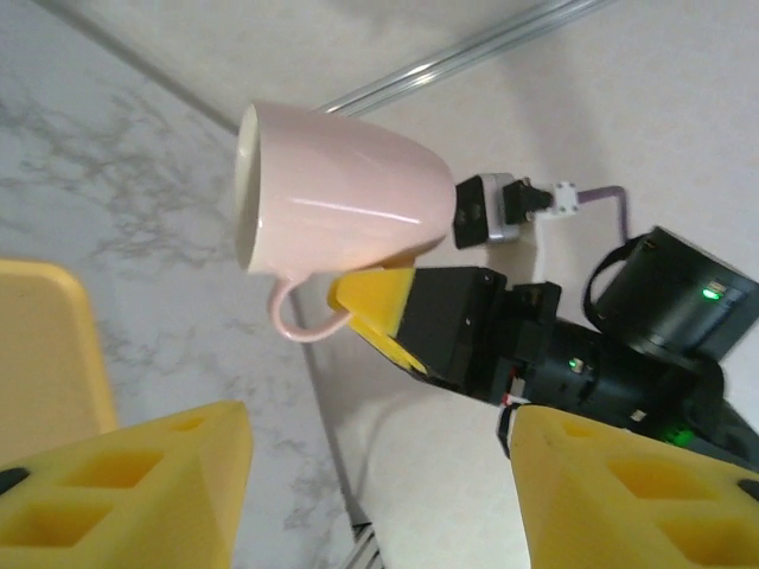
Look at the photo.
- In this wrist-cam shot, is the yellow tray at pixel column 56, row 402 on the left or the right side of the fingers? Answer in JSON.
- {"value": "left"}
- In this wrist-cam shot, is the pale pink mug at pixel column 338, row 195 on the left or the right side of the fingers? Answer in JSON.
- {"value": "left"}
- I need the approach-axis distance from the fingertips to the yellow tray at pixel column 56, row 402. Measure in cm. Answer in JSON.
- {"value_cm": 18.5}
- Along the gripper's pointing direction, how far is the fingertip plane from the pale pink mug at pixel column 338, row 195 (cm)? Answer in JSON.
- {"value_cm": 12.6}
